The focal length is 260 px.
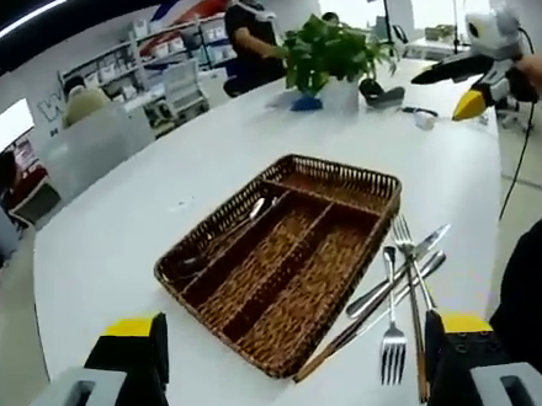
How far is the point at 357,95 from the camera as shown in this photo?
822mm

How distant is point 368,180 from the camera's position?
436mm

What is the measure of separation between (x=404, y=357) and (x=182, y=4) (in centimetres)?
681.4

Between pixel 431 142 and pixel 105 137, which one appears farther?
pixel 105 137

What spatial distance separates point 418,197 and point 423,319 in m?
0.240

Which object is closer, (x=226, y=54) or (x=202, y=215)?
(x=202, y=215)

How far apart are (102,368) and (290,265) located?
0.295 meters

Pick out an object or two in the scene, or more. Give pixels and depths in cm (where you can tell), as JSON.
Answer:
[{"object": "wicker tray", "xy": [281, 260]}, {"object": "cutlery", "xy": [393, 336], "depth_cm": 24.8}, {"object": "potted plant", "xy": [331, 53], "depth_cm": 65.8}]

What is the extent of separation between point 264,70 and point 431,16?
15.213 ft

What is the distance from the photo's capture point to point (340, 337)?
0.267 m

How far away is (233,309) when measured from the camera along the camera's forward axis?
0.330 meters

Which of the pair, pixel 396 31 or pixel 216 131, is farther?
pixel 396 31

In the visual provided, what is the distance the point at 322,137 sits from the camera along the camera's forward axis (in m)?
0.692

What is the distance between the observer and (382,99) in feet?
2.434

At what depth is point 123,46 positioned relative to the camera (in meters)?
4.230

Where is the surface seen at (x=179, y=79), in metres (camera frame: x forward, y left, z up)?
(2.670, 1.088, 1.443)

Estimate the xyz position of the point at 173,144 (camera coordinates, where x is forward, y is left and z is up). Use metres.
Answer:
(0.944, 0.381, 0.226)

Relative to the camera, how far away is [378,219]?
0.336 m
